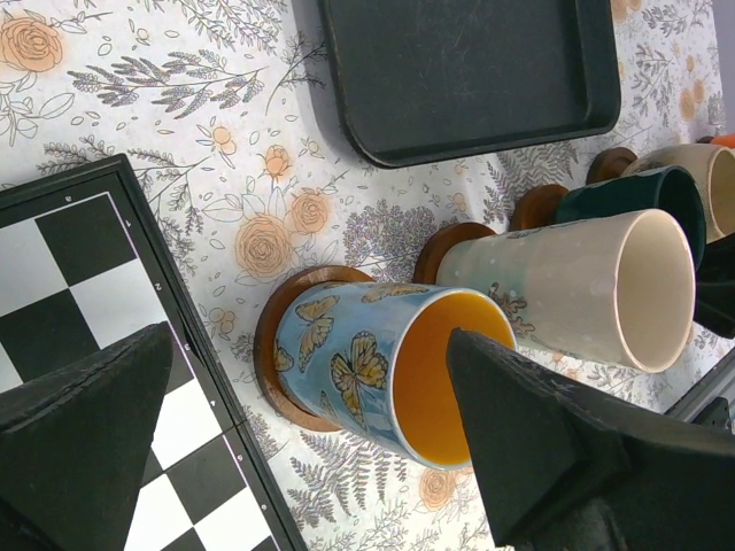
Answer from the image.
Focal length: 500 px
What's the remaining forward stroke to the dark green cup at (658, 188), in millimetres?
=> 198 millimetres
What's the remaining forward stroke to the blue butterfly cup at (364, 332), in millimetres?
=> 46 millimetres
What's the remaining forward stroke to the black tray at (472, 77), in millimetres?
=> 309 millimetres
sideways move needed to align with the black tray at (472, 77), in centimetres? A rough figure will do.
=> 13 centimetres to the right
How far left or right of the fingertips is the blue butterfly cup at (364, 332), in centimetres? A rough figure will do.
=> 2 centimetres to the right
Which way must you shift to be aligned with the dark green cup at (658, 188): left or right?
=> right
